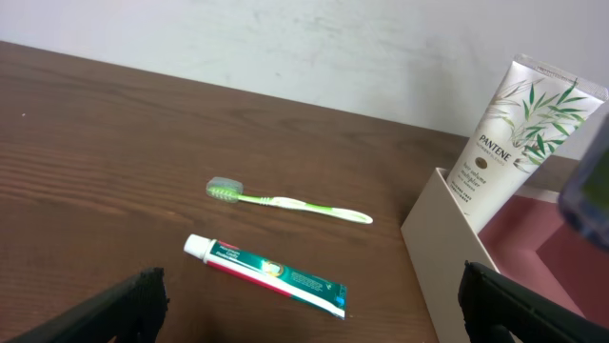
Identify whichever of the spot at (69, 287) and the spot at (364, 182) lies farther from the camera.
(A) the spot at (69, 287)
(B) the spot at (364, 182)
B
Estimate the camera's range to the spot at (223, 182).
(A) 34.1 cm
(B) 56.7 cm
A
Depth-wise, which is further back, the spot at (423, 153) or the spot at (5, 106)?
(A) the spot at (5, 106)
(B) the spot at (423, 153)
B
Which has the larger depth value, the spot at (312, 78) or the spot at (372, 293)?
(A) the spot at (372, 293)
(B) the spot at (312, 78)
B
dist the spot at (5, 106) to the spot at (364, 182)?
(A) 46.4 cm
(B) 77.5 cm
A
